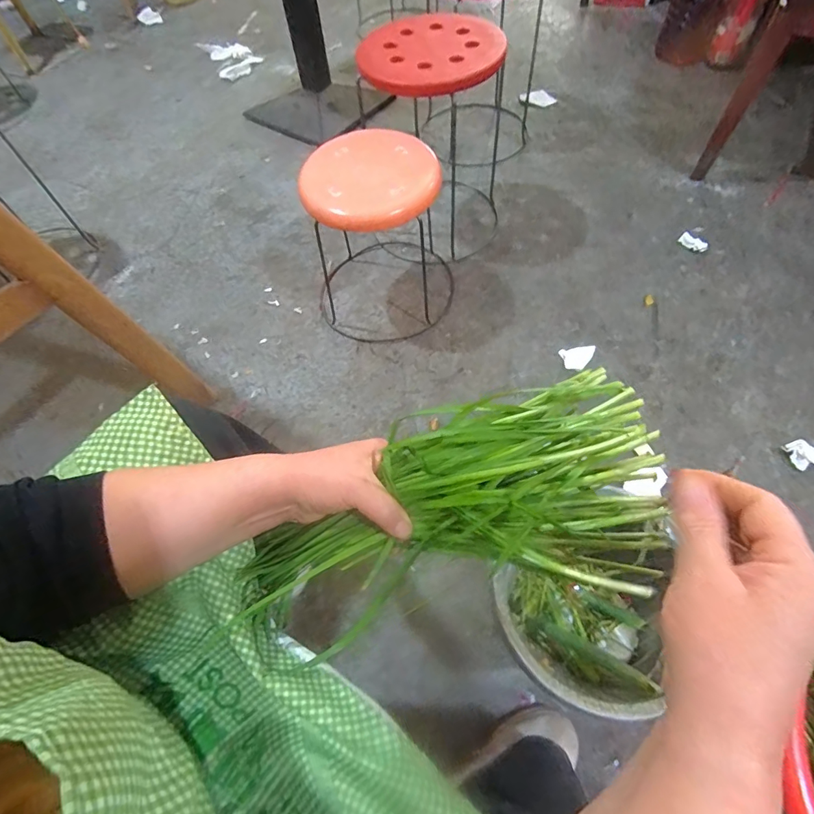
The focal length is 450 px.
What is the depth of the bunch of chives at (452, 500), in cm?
34.3
